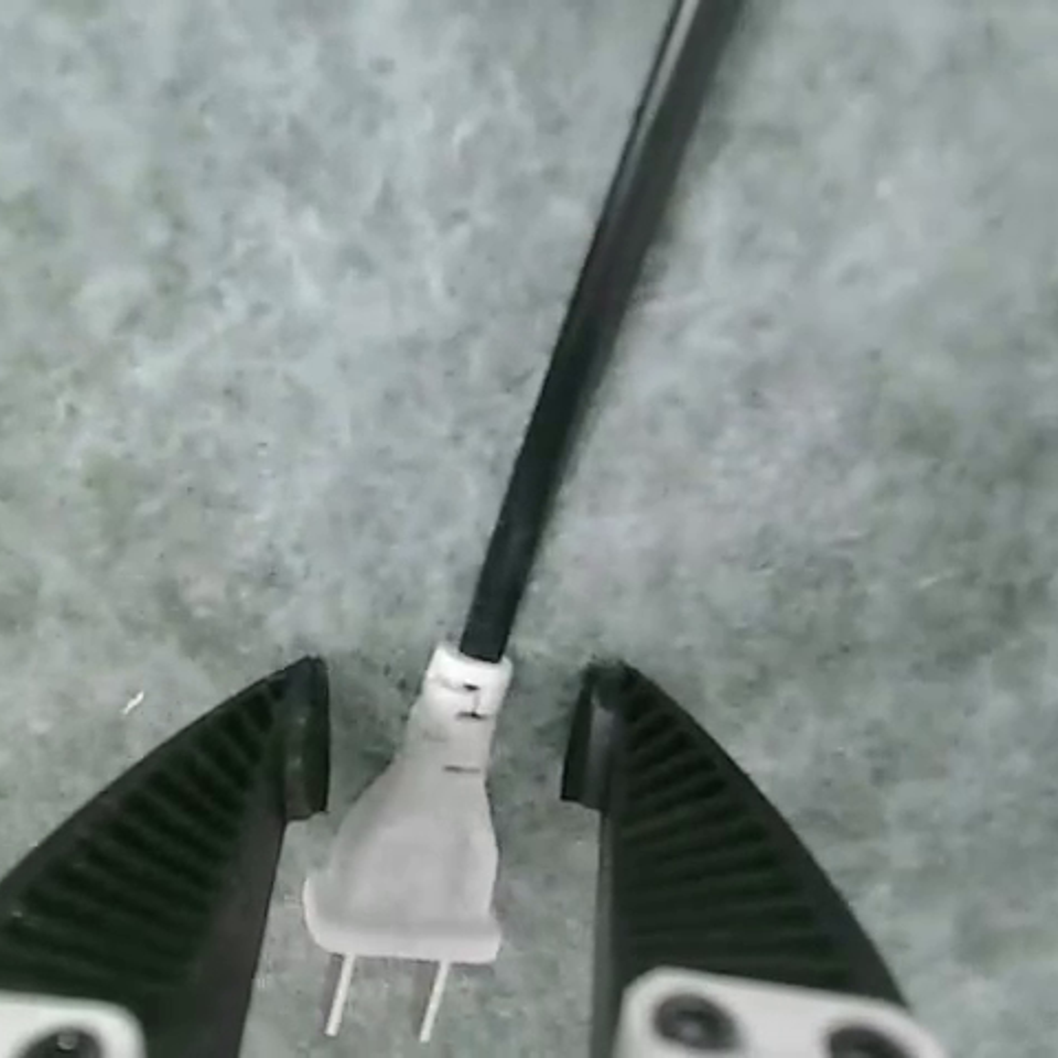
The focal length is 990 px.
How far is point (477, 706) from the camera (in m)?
0.114
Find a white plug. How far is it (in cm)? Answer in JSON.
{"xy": [402, 891], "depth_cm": 12.1}
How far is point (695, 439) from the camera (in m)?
0.103
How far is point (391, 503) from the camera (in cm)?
10.9
